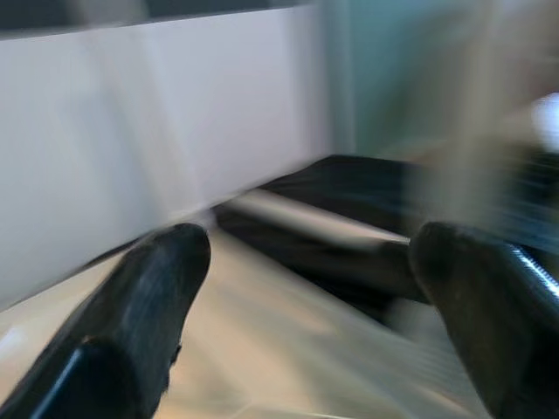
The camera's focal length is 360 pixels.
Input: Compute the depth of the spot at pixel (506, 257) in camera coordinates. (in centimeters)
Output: Looks like 7.0 centimeters.
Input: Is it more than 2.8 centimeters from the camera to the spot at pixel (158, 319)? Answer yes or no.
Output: yes
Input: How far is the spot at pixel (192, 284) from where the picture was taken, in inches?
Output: The camera is 3.4 inches from the spot at pixel (192, 284).
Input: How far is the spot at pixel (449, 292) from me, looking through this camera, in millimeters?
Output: Roughly 84 millimeters from the viewpoint.
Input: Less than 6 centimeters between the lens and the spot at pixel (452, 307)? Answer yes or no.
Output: no
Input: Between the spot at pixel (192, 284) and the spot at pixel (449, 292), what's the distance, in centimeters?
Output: roughly 6.2 centimeters
